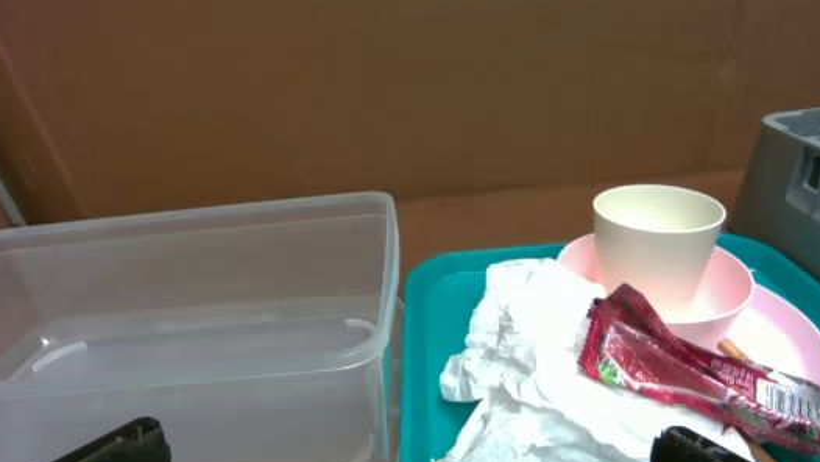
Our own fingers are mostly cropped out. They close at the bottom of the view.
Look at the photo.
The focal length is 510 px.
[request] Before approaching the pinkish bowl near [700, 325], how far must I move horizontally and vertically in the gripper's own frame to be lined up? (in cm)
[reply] 16.5 centimeters to the right / 8.5 centimeters down
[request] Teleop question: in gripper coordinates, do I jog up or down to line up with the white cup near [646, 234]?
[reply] Down
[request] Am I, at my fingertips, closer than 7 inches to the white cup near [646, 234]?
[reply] Nope
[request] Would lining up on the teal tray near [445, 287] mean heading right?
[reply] Yep
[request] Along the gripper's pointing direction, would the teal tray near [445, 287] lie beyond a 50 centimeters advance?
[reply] Nope
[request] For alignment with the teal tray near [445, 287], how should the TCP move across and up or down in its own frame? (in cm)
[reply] 2.7 centimeters to the right / 13.3 centimeters down
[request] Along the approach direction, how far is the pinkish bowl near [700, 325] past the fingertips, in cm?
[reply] 17.5 centimeters
